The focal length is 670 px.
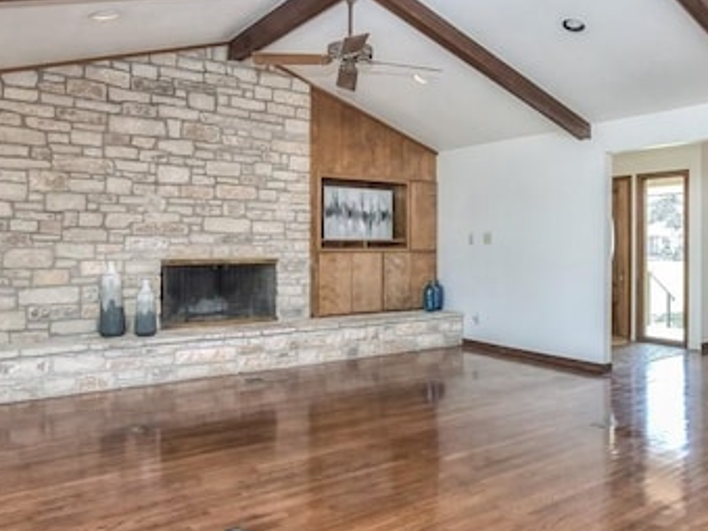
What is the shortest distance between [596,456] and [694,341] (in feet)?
14.4

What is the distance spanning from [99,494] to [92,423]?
1477mm

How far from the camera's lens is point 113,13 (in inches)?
206

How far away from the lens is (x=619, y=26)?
4.60 meters

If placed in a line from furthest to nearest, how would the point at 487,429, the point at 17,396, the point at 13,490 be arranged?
the point at 17,396 → the point at 487,429 → the point at 13,490

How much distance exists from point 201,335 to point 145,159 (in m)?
1.77

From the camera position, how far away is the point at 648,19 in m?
4.40

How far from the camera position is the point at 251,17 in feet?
20.2

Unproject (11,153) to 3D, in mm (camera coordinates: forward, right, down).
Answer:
(6262, -2898, -969)

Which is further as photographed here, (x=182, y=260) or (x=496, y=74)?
(x=182, y=260)

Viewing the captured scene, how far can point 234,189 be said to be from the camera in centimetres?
722

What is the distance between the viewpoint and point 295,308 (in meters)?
7.59

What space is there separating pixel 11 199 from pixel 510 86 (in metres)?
4.48

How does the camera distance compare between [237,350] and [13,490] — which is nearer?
[13,490]

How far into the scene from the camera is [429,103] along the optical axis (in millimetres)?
7175

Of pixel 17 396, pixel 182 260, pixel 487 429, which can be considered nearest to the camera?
pixel 487 429

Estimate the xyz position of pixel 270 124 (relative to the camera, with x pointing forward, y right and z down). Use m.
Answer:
(7.39, -0.86, -1.52)

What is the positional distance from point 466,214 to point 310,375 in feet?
9.55

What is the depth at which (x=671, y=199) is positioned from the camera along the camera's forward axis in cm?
852

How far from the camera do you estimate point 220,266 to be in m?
7.42

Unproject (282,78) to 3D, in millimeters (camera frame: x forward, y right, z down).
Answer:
(7444, -739, -2041)

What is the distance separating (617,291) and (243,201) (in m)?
4.94
